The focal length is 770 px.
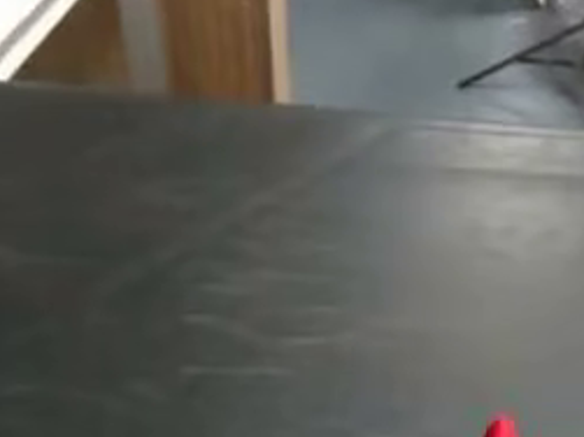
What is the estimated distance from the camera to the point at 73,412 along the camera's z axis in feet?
0.784

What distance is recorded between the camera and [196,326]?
0.880 ft

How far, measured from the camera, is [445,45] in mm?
2451

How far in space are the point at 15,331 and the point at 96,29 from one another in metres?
0.717

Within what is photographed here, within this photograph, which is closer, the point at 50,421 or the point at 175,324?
the point at 50,421

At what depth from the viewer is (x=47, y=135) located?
37.3 cm

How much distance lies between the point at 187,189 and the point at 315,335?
4.07 inches

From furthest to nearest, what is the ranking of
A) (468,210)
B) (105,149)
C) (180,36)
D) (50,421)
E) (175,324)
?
(180,36) → (105,149) → (468,210) → (175,324) → (50,421)

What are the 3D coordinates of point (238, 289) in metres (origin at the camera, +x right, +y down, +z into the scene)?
(-0.018, 0.026, 0.284)

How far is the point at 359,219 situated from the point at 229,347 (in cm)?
8.7

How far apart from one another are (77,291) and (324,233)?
0.300ft

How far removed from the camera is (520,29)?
8.450 ft

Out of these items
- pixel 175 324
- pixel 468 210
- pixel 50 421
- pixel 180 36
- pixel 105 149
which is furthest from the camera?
pixel 180 36

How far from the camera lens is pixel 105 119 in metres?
0.386

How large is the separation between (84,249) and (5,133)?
0.097 meters

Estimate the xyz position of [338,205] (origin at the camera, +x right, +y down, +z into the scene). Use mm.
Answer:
(21, -5, 329)

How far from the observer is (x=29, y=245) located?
307mm

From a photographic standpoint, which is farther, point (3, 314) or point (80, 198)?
point (80, 198)

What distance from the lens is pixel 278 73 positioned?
850 millimetres

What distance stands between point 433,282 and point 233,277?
0.073 m

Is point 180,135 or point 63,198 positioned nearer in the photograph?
point 63,198

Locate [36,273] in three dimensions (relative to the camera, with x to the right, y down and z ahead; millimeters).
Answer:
(-87, 20, 294)

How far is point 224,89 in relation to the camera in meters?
0.916
